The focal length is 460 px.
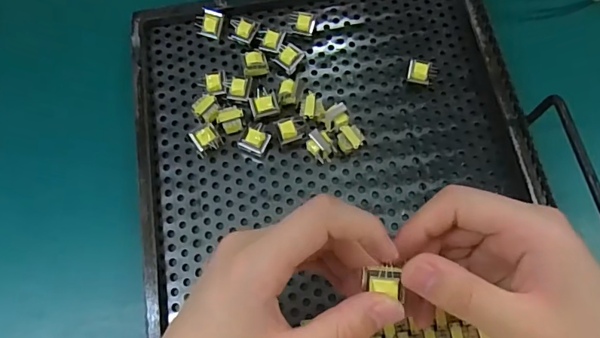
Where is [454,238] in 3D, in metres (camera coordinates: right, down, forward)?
(0.078, 0.035, 0.233)

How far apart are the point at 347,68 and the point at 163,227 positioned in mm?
186

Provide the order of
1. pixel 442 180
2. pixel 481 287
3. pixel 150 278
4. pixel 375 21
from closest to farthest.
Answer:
pixel 481 287 < pixel 150 278 < pixel 442 180 < pixel 375 21

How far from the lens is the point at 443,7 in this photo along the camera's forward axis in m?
0.38

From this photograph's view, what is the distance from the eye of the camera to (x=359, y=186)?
334 mm

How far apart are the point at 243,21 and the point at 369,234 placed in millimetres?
229

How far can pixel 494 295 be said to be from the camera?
0.655ft

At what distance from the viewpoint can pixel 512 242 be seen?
0.21m

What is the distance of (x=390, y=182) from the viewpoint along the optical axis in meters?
0.33

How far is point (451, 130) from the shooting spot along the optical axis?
13.59 inches

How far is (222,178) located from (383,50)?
0.16m

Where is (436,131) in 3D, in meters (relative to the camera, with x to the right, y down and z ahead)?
(0.102, -0.028, 0.346)

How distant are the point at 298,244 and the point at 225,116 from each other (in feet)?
0.55

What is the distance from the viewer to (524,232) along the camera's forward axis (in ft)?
0.67

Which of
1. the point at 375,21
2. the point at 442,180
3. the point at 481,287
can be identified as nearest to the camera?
the point at 481,287

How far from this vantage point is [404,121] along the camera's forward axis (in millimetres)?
350

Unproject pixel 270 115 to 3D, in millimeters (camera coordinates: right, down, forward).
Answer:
(-22, -40, 347)

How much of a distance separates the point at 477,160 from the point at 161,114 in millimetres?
241

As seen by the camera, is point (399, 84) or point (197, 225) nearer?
point (197, 225)

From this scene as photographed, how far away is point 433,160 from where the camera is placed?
0.34 metres

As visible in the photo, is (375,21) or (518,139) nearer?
(518,139)

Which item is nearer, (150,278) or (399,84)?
(150,278)

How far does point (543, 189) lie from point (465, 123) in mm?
72
